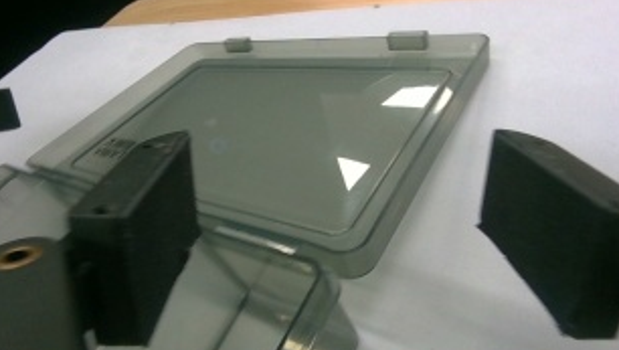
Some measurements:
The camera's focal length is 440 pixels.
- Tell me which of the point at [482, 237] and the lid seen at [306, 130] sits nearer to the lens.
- The point at [482, 237].
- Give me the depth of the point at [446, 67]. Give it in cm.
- 20.5 centimeters.
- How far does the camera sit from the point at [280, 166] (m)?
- 0.202 meters.
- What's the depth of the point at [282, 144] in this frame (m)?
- 0.214 meters.
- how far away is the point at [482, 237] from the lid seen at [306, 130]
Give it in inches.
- 4.0 inches.
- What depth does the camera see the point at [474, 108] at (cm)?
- 18.4 centimeters.
